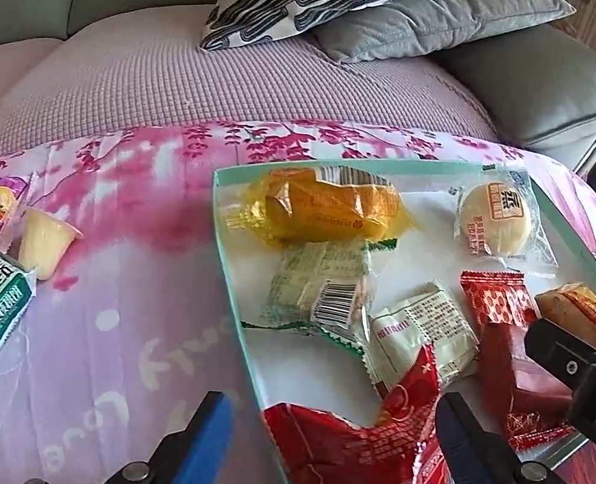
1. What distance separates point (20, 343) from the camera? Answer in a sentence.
The camera sees point (20, 343) at a depth of 163mm.
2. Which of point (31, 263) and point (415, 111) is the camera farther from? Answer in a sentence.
Depth comparison of point (31, 263) and point (415, 111): the farther is point (415, 111).
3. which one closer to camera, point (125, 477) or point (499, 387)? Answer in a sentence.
Of the two, point (125, 477) and point (499, 387), the one nearest the camera is point (125, 477).
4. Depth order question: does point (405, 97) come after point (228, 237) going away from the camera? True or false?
true
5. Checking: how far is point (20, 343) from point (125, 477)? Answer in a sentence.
The straight-line distance between point (20, 343) and point (125, 477) is 153mm.
